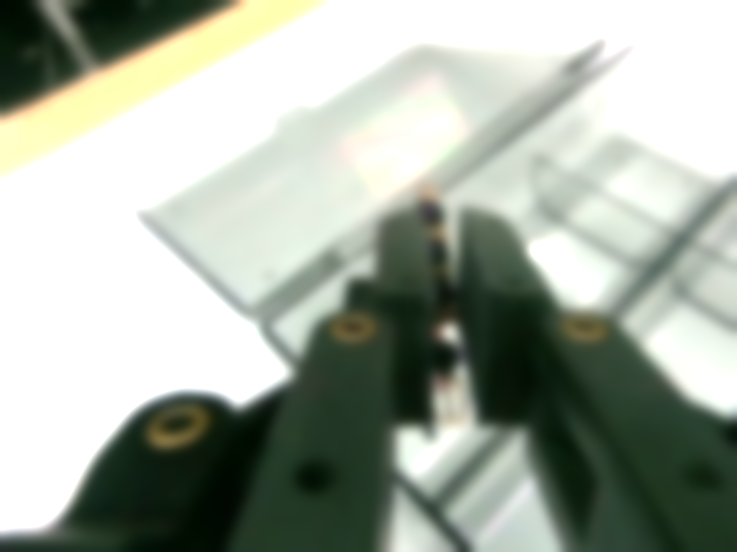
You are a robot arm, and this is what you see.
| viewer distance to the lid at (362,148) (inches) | 9.4 |
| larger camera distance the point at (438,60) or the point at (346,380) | point at (438,60) |
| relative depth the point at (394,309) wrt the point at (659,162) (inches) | -4.9 |
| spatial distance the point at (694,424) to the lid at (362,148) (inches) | 8.1 |
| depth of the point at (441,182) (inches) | 6.4 |
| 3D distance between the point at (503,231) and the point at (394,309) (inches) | 1.2 |
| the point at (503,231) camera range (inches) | 4.0 |
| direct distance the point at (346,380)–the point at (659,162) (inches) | 8.0 |
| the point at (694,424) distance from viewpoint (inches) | 2.2 |
